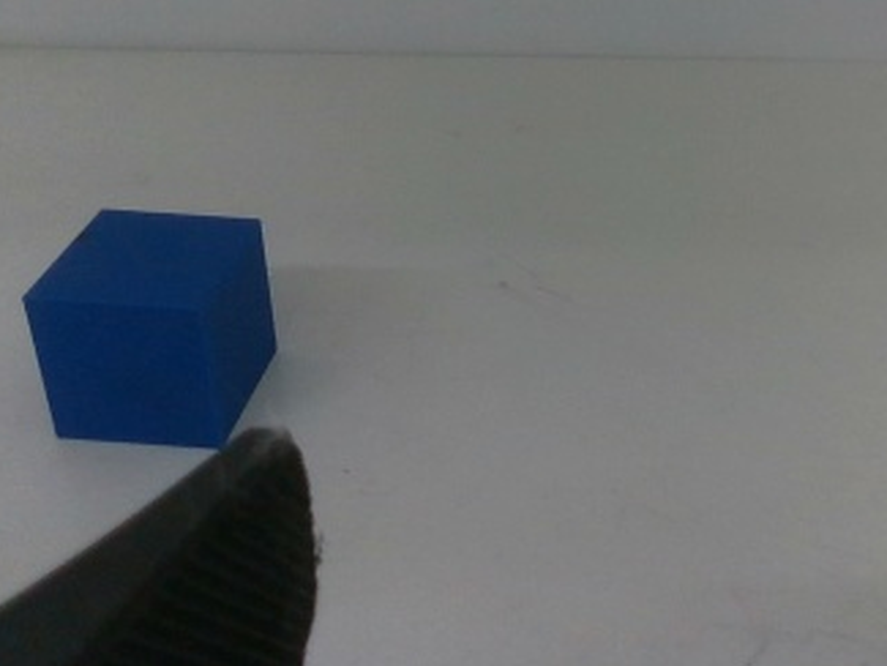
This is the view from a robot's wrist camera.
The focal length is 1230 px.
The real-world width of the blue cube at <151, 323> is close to 2.9 inches.
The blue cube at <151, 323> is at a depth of 13.8 inches.
